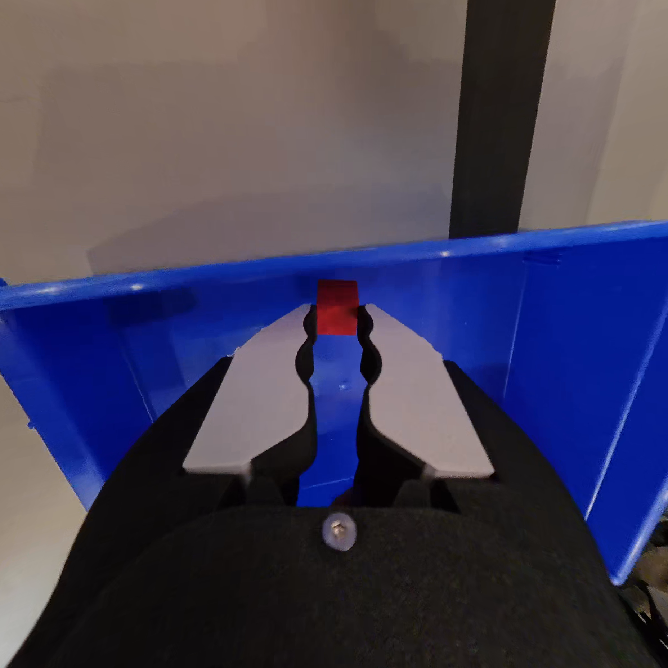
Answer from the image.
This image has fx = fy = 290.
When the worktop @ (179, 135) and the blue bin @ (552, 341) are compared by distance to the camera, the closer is the worktop.
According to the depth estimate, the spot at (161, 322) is 0.171 m from the camera.
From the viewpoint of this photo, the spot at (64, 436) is 0.135 m away.
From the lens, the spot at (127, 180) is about 0.143 m away.
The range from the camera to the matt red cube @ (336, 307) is 0.137 m.
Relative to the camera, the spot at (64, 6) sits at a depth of 0.117 m.
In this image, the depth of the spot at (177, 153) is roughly 0.142 m.
